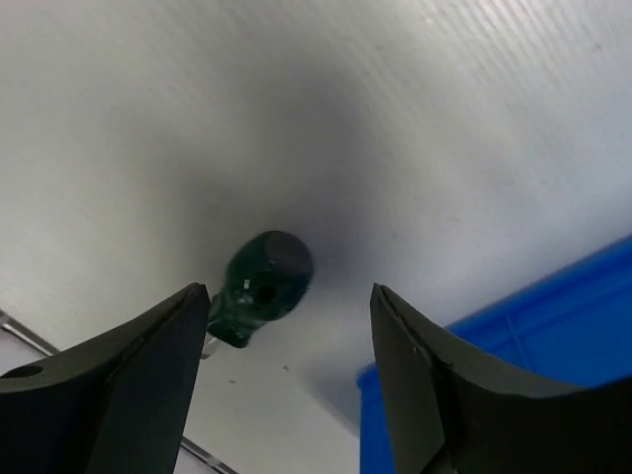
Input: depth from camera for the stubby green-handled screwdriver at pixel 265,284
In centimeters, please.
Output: Roughly 17.1 centimeters
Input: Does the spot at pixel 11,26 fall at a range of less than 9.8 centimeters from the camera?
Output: No
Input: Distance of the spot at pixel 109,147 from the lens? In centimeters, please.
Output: Roughly 18.0 centimeters
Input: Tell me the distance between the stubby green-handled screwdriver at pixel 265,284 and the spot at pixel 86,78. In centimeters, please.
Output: Roughly 10.5 centimeters
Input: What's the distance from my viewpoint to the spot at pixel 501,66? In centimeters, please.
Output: Roughly 15.1 centimeters
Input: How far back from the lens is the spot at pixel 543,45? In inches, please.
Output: Roughly 5.8 inches
